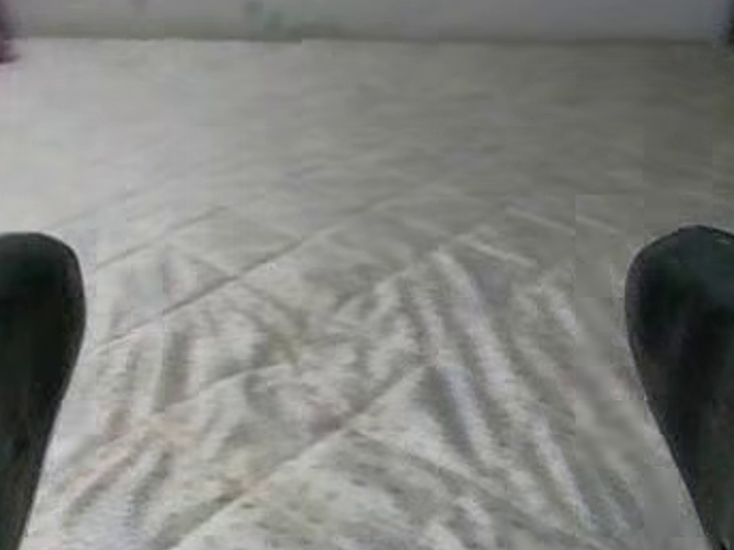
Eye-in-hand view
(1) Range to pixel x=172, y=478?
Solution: approx. 51.4 centimetres
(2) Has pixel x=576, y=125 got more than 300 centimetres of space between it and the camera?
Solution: nope
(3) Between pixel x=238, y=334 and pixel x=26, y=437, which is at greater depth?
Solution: pixel x=238, y=334
